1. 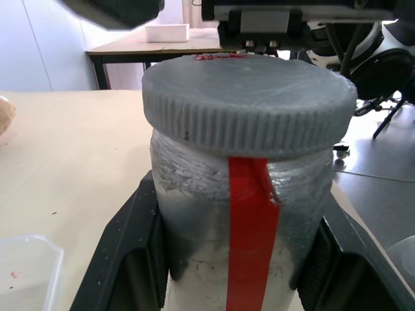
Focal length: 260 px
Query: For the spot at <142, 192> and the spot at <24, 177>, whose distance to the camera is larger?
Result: spot at <24, 177>
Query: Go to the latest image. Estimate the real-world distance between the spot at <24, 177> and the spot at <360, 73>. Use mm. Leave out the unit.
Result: 441
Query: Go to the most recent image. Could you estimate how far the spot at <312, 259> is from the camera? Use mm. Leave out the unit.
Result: 66
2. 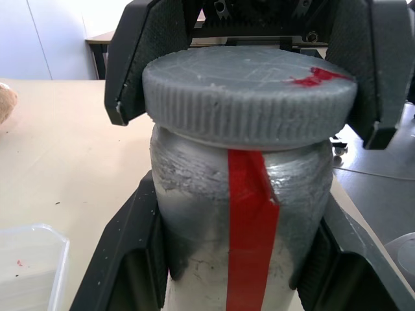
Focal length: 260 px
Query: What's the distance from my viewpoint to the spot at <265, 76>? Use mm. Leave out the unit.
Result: 58
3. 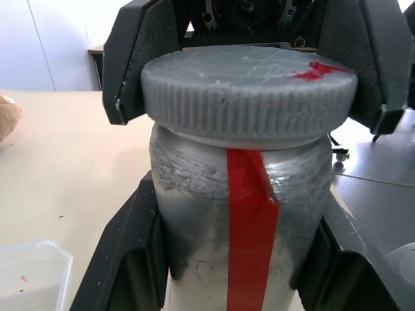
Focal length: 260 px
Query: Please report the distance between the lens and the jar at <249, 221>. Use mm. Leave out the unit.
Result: 56
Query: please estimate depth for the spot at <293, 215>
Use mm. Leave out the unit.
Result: 57
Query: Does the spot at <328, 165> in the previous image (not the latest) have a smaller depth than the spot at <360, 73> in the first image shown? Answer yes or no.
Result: Yes
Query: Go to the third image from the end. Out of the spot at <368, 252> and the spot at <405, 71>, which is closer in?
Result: spot at <368, 252>
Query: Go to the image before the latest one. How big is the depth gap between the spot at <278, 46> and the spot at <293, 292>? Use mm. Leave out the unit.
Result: 42
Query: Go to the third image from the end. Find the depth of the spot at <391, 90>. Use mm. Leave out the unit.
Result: 293
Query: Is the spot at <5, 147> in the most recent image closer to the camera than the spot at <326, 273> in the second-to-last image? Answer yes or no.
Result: No
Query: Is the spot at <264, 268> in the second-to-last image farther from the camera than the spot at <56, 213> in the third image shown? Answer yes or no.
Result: No
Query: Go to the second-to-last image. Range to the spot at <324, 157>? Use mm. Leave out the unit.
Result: 60
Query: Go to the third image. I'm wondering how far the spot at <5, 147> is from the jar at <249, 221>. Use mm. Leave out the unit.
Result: 512
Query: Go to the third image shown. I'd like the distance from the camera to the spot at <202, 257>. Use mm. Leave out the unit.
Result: 62
